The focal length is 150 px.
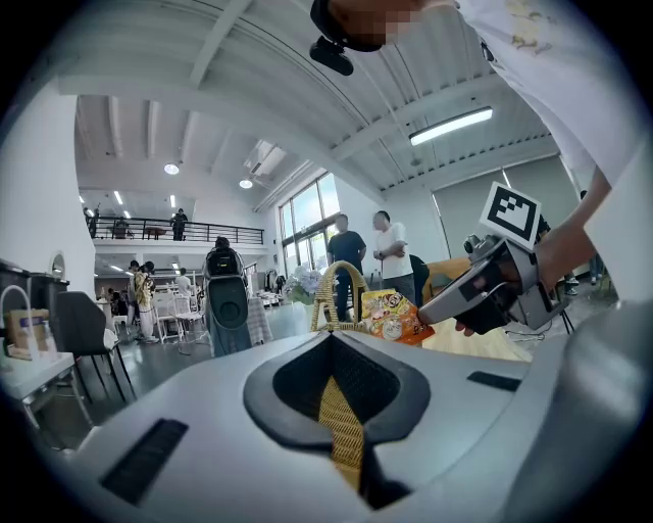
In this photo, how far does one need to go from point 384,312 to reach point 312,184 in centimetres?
526.7

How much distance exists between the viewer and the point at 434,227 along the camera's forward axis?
2.882 metres

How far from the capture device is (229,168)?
402.7 cm

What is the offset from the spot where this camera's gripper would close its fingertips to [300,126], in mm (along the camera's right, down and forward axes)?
(-360, -1682, 1425)

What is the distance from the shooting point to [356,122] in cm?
158.4

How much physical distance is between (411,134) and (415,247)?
225.9 cm

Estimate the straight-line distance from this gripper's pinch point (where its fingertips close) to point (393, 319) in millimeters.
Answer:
108

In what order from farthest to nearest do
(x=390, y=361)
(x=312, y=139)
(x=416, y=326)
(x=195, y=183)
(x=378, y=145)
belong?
(x=195, y=183) > (x=378, y=145) > (x=312, y=139) > (x=416, y=326) > (x=390, y=361)

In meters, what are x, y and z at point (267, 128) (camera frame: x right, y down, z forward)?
(-0.634, -1.351, 1.252)

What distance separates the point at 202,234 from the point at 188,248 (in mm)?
665

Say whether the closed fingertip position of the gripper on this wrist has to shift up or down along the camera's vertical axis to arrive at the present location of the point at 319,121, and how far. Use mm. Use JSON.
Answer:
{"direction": "up", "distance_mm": 1739}

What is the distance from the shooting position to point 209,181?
419.4cm

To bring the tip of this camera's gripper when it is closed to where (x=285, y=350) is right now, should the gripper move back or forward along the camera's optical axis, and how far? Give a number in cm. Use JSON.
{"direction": "back", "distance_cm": 3.4}

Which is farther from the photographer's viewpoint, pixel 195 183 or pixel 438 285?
pixel 195 183

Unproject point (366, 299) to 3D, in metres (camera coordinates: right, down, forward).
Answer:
(0.054, 0.059, 0.215)

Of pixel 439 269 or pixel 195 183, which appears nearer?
pixel 439 269

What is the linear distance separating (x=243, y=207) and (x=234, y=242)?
1379 millimetres

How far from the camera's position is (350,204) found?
3928 mm

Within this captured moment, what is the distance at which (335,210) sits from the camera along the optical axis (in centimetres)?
432.8

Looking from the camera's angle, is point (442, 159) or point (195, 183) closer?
point (442, 159)

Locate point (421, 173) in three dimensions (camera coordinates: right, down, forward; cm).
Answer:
(204.4, -189.2, 285.5)

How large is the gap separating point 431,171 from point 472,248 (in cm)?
385.0

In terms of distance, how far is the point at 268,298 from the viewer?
477.0cm

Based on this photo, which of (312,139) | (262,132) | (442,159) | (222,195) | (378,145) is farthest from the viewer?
(222,195)

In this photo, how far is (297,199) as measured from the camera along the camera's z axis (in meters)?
5.240

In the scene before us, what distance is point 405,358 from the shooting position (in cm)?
6.4

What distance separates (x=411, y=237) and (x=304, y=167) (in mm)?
3533
